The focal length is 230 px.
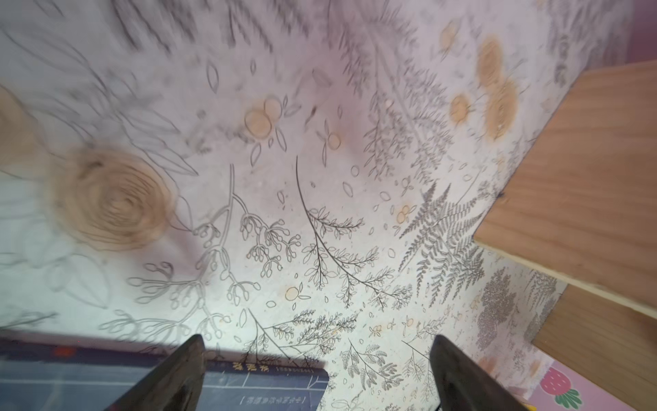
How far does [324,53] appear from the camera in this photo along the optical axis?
11.0 centimetres

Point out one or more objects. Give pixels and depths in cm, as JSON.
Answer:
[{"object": "navy book", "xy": [266, 388], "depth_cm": 14.4}]

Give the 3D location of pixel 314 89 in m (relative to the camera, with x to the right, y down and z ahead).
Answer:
(-0.003, -0.056, 0.112)

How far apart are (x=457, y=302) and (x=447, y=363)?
19.5cm

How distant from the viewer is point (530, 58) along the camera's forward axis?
0.607ft

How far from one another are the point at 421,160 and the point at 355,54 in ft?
0.260

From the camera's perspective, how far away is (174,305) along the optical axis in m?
0.110

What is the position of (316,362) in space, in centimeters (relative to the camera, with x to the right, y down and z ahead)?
(-0.3, 10.2, 16.8)

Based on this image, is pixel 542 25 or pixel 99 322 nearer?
pixel 99 322

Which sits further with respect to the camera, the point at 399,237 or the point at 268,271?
the point at 399,237

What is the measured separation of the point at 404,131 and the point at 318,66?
67 millimetres

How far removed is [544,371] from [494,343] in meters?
0.396

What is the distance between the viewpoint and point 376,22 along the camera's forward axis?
0.385 feet

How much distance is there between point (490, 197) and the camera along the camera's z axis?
21.6cm

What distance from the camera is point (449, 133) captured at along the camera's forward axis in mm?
165

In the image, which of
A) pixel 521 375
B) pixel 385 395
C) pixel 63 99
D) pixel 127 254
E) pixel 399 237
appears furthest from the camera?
pixel 521 375

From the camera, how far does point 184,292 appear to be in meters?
0.110

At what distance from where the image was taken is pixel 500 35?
16.1cm
